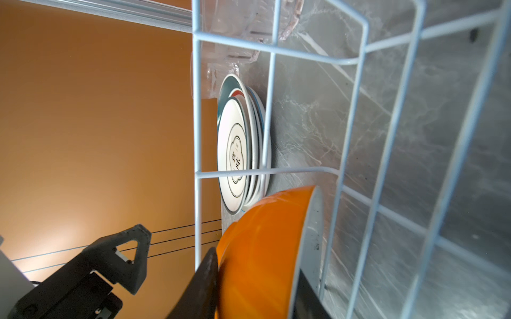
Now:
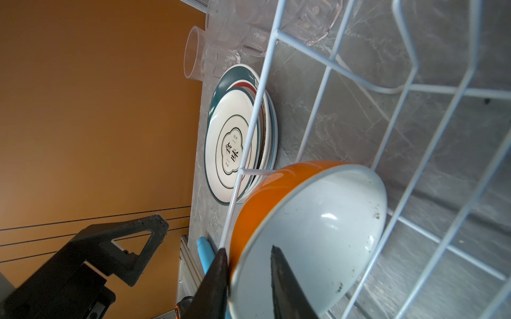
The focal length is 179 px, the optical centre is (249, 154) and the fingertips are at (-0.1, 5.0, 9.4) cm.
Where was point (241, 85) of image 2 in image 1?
[235, 94]
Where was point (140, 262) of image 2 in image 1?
[134, 270]
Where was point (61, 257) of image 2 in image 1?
[71, 265]
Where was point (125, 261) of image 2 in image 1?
[124, 269]
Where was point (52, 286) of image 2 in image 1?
[62, 291]
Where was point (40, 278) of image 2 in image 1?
[53, 284]
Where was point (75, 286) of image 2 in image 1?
[82, 291]
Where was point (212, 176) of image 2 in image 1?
[224, 186]
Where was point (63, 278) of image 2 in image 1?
[71, 284]
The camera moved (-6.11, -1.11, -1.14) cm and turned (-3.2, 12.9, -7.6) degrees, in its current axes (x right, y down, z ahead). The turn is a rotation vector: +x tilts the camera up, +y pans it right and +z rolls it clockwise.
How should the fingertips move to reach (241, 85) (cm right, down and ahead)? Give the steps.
Same point in image 1: (235, 94)
Lens distortion: small
Without the rotation = (235, 94) rotated by (3.2, -12.9, 7.6) degrees = (202, 76)
Disparity in x = 202 − 241 = -39 px
Pixels from centre = 202 − 249 = -47 px
Depth = (focal length × move right − pixels from centre × move ahead) / disparity = (179 × (-6.11) − (-47) × (-1.14)) / (-39) = (-1093.69 − 53.58) / (-39) = -1147.27 / (-39) = 29.4 cm
Right of the camera ≈ -1.3 cm
Down from the camera ≈ -10.7 cm
From the fingertips = (right, down, depth) − fingertips = (-1.3, -10.7, 29.4) − (-0.1, 5.0, 9.4) = (-1.2, -15.7, 20.0) cm
Between the fingers? no
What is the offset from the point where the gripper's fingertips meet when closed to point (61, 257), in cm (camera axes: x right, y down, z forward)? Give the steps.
Same point in image 1: (71, 265)
Lens distortion: small
Without the rotation = (71, 265) rotated by (3.2, -12.9, 7.6) degrees = (-44, 251)
Disparity in x = -44 − 61 = -105 px
Pixels from centre = -44 − 249 = -293 px
Depth = (focal length × move right − pixels from centre × move ahead) / disparity = (179 × (-6.11) − (-293) × (-1.14)) / (-105) = (-1093.69 − 334.02) / (-105) = -1427.71 / (-105) = 13.6 cm
Right of the camera ≈ -14.3 cm
Down from the camera ≈ 7.4 cm
From the fingertips = (right, down, depth) − fingertips = (-14.3, 7.4, 13.6) − (-0.1, 5.0, 9.4) = (-14.2, 2.4, 4.2) cm
Between the fingers? no
